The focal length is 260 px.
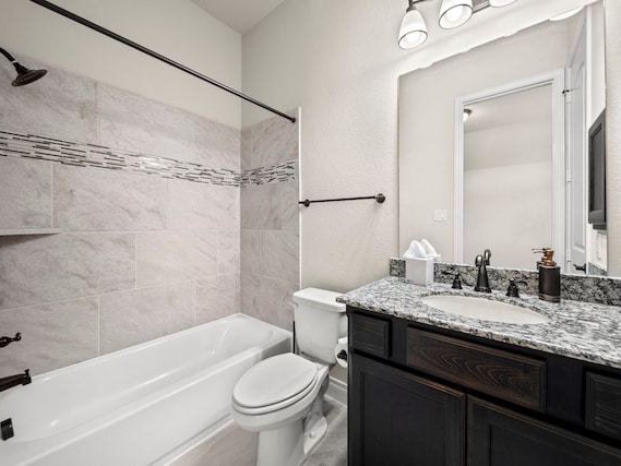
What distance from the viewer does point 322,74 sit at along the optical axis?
72.6 inches

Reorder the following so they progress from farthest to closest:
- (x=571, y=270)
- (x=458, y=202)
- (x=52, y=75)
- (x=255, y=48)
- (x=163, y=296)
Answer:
(x=255, y=48) > (x=163, y=296) > (x=52, y=75) > (x=458, y=202) > (x=571, y=270)

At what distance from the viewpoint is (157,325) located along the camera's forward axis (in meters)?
1.94

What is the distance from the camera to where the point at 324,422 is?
157cm

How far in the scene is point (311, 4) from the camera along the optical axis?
74.4 inches

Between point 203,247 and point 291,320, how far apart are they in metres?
0.94

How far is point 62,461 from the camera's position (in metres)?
1.02

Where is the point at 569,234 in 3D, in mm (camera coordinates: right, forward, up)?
(1045, 1008, -4)

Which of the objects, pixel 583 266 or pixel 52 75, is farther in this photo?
pixel 52 75

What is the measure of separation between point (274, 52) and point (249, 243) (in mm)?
1624

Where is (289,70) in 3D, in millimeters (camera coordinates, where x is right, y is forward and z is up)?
(-155, 2065, 1279)

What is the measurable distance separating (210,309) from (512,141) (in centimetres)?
231

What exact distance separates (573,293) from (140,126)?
2549 mm

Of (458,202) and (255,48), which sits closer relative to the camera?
(458,202)

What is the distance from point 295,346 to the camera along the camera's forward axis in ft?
6.52

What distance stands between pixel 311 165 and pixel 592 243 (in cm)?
154

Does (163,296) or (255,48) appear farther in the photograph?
(255,48)

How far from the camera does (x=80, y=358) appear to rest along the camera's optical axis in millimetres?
1622

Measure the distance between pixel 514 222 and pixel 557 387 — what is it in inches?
27.4

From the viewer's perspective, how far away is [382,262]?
1.56 metres

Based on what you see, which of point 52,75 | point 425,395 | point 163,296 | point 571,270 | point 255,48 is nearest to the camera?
point 425,395

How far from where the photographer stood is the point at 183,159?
2.07m

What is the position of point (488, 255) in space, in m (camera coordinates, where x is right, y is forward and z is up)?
(0.81, 1.15, -0.10)
